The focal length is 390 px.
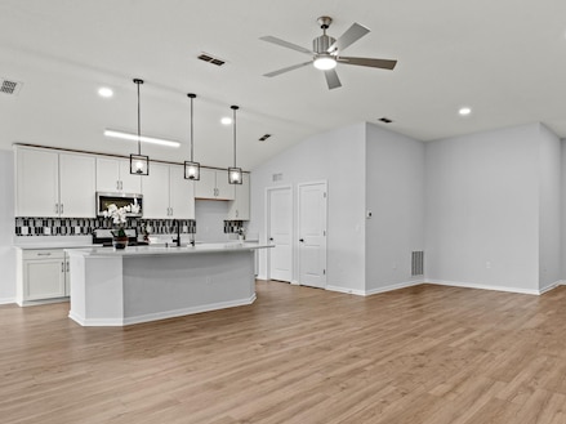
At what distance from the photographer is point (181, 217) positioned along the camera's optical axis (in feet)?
27.6

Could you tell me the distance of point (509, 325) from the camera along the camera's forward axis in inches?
171

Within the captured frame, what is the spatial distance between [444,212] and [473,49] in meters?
4.42

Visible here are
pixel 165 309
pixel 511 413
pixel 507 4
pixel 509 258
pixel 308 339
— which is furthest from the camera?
pixel 509 258

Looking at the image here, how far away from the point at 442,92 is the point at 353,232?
280 cm

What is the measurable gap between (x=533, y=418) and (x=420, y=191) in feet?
20.3

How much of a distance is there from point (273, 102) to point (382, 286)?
12.3 ft

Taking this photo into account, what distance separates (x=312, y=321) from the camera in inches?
191

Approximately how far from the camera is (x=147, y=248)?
5488 mm

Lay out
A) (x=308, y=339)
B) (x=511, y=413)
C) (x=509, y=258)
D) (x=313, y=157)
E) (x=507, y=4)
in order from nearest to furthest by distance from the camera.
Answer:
(x=511, y=413)
(x=507, y=4)
(x=308, y=339)
(x=509, y=258)
(x=313, y=157)

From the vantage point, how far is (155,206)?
26.6ft

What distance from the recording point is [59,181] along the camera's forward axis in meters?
7.13

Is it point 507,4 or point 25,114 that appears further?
point 25,114

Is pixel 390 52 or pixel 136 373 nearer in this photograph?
pixel 136 373

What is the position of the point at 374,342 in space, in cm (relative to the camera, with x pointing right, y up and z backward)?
(97, -137, -391)

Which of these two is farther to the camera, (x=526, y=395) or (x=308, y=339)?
(x=308, y=339)

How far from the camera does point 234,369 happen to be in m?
3.30

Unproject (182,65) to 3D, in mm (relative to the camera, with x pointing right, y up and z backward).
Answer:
(-1103, 1647, -4671)

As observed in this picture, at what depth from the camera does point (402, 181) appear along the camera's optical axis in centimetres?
756

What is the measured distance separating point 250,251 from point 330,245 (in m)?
1.77

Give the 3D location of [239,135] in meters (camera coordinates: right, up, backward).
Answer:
(-0.78, 1.41, -7.53)

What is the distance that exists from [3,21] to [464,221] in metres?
7.29

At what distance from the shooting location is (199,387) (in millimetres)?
2964
